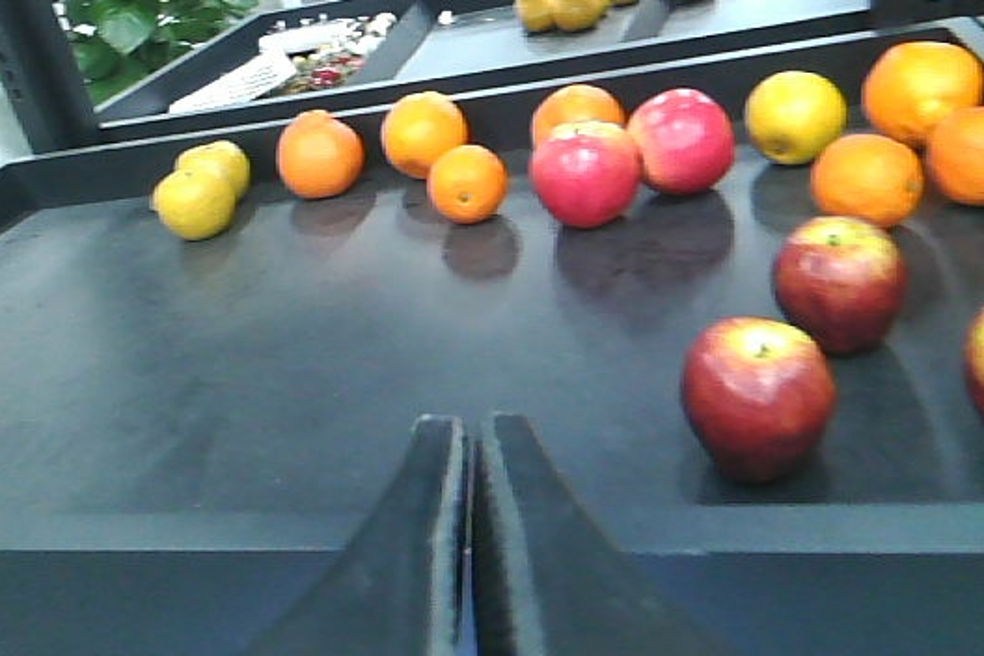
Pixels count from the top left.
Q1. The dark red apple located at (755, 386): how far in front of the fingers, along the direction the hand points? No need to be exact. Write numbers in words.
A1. twenty-nine centimetres

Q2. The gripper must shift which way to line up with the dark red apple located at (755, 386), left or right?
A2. right

